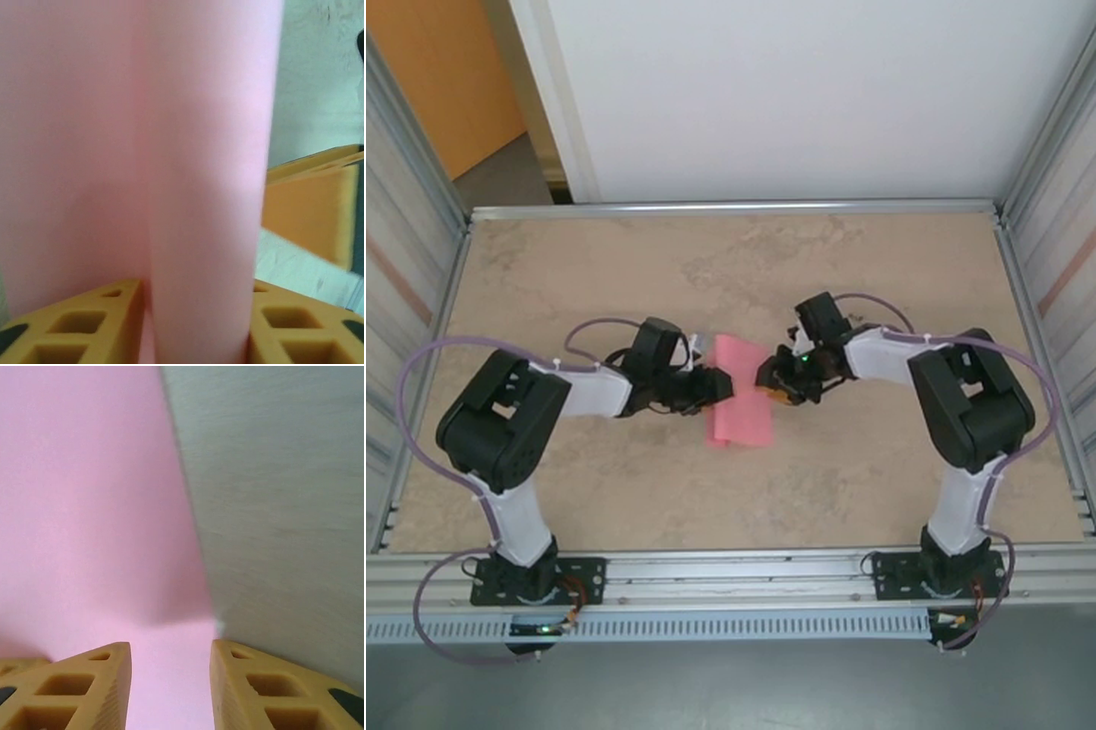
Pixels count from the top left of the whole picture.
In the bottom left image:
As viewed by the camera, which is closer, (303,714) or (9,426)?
(303,714)

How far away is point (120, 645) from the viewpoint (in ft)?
0.282

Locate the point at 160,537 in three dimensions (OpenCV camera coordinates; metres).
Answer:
(-0.006, -0.003, 0.086)

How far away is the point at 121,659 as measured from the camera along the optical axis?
78mm

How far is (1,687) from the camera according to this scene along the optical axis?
6.3 centimetres

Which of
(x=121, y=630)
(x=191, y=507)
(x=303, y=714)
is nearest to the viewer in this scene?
(x=303, y=714)

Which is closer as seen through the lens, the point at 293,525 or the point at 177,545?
the point at 293,525

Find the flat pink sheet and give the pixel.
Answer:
[57,502]

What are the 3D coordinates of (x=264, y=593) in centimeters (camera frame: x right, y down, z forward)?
(2.1, 1.2, 7.7)

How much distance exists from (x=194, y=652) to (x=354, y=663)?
0.051 metres

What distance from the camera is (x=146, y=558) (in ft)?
0.293

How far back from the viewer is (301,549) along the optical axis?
0.217ft

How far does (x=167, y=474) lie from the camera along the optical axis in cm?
7.9

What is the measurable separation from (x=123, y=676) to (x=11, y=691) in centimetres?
2.8

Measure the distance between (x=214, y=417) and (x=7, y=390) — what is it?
0.204 ft

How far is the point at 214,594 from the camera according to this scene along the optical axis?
88mm

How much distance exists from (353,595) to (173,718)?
0.100 meters

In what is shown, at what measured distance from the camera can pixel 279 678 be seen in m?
0.072
